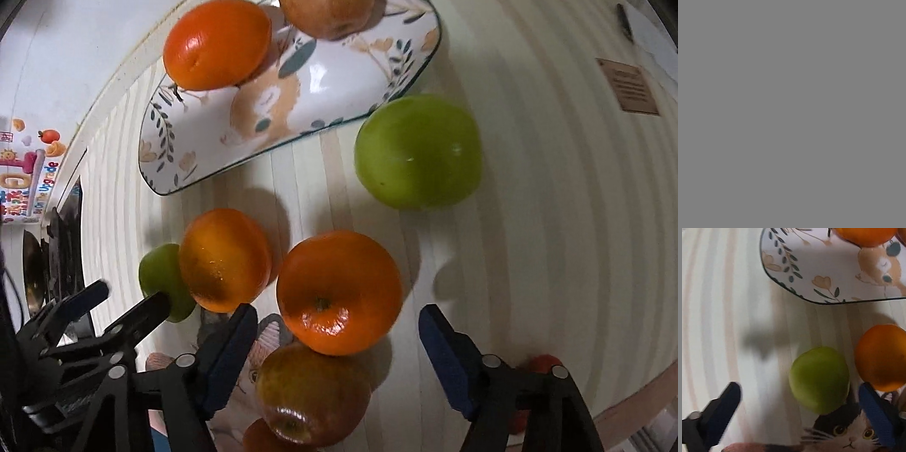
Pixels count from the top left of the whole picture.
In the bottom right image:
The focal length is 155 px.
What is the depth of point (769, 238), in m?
0.148
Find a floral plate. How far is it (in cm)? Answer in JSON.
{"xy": [793, 251], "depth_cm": 16.0}
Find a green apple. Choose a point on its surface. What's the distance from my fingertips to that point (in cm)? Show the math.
Where the fingertips would meet: pixel (798, 379), depth ≈ 13.1 cm
Green apple: pixel (819, 379), depth ≈ 11.5 cm
Forward = object depth − fingertip depth = 11.5 − 13.1 = -1.6 cm
Right of the fingertips ≈ 1.6 cm
Down from the fingertips ≈ -0.3 cm
Total distance = √(forward² + right² + down²) = √((-1.6)² + 1.6² + (-0.3)²) = 2.3 cm
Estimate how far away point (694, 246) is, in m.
0.186
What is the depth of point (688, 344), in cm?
17.2
